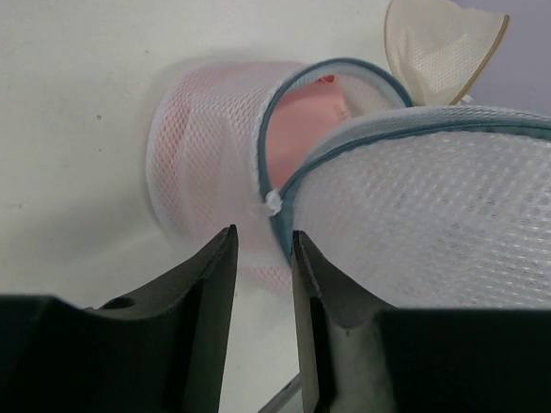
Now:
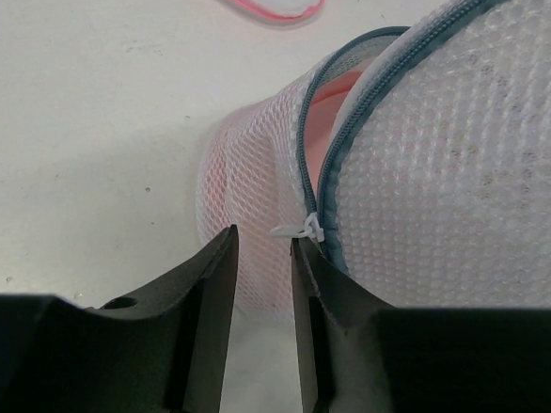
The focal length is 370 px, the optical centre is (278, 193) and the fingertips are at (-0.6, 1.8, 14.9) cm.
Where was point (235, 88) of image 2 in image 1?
[197, 33]
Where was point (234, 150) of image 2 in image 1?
[198, 118]
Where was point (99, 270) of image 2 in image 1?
[45, 185]
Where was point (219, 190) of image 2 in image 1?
[173, 141]
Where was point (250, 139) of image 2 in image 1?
[215, 115]
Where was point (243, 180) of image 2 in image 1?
[199, 143]
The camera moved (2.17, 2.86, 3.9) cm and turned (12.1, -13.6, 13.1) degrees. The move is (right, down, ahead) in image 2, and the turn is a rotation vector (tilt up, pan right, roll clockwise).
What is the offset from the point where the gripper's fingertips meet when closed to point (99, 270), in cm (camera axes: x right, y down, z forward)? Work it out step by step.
In image 1: (45, 185)
Lens distortion: small
Corrected for the turn = (45, 185) rotated by (-12.1, 13.6, -13.1) degrees = (160, 300)
Shift in x = 160 - 99 = 61 px
Pixels from centre = 160 - 278 = -118 px
Depth = (focal length × move right - pixels from centre × move ahead) / shift = (370 × 2.17 - (-118) × 3.9) / 61 = (802.9 - (-460.2)) / 61 = 1263.1 / 61 = 20.7 cm
Right of the camera ≈ -10.2 cm
Down from the camera ≈ 4.4 cm
Offset = (right, down, depth) - fingertips = (-10.2, 4.4, 20.7) - (-0.6, 1.8, 14.9) = (-9.6, 2.6, 5.8) cm
Between the fingers? no
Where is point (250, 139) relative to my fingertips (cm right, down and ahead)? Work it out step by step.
In image 1: (215, 115)
Lens distortion: small
Corrected for the turn = (215, 115) rotated by (-12.1, 13.6, -13.1) degrees = (297, 200)
Shift in y = 200 - 139 = 61 px
Pixels from centre = 200 - 193 = 7 px
Depth = (focal length × move down - pixels from centre × move ahead) / shift = (370 × 2.86 - 7 × 3.9) / 61 = (1058.2 - 27.3) / 61 = 1030.9 / 61 = 16.9 cm
Right of the camera = (x - centre x) × depth / focal length = (250 - 278) × 16.9 / 370 = -1.3 cm
Down from the camera = (y - centre y) × depth / focal length = (139 - 193) × 16.9 / 370 = -2.5 cm
Offset = (right, down, depth) - fingertips = (-1.3, -2.5, 16.9) - (-0.6, 1.8, 14.9) = (-0.7, -4.3, 2.0) cm
Between the fingers? no
